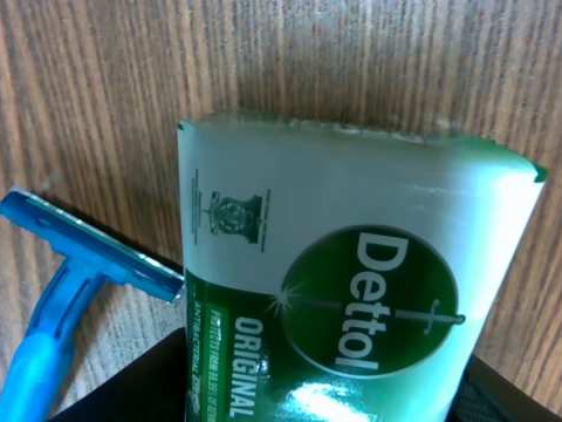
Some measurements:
depth at the spot at pixel [482, 141] (cm)	7.2
distance from camera to the spot at pixel [115, 54] (cm)	8.0
the spot at pixel [201, 276] distance from viewpoint (cm)	6.5
